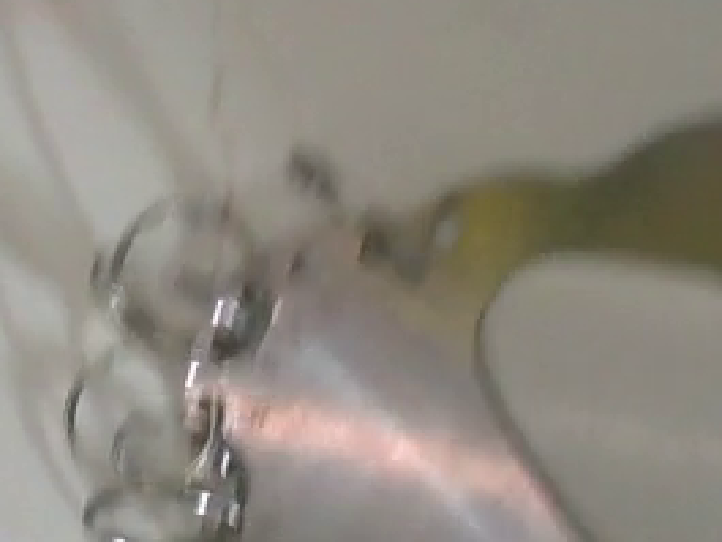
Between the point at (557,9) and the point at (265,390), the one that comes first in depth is the point at (557,9).
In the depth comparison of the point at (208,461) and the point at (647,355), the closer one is the point at (647,355).
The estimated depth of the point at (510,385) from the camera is 14 cm.
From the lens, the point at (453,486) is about 15 cm away.
